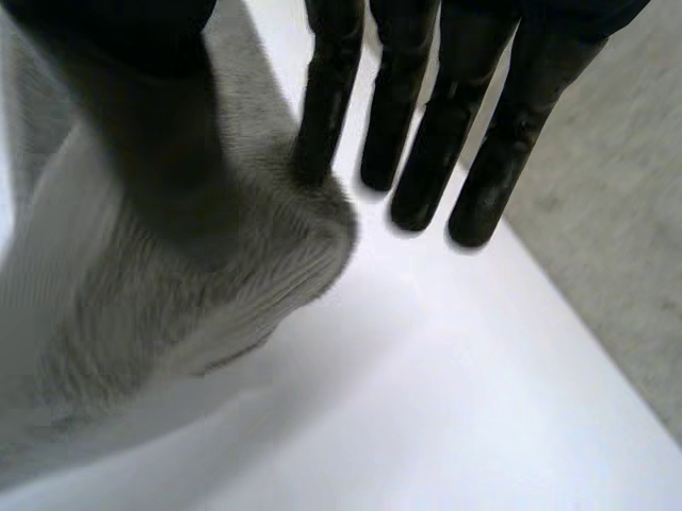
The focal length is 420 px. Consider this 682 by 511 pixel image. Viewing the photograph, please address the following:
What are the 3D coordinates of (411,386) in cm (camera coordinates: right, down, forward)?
(7.5, 13.5, 42.0)

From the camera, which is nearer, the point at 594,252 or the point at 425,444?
the point at 425,444

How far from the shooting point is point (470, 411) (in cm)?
43.4

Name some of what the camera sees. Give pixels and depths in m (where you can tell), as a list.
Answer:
- bare table (448, 405): 0.427 m
- towel (160, 310)

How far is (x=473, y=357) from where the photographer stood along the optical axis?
0.48 m

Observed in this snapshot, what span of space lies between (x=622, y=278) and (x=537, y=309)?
12.7cm

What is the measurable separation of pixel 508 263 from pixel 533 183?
0.14 m

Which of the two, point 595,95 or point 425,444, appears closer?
point 425,444

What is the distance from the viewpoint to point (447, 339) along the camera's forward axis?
0.47m

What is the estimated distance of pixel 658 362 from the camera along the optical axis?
575 millimetres

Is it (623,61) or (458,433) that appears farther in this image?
(623,61)

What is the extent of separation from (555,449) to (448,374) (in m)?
0.15

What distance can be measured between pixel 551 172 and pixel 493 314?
247mm

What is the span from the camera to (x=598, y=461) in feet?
1.57

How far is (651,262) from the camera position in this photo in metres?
0.56

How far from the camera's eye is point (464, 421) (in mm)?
425

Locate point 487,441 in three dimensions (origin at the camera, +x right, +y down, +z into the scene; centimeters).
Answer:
(15.3, 19.3, 42.4)

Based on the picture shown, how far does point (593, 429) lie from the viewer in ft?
1.65
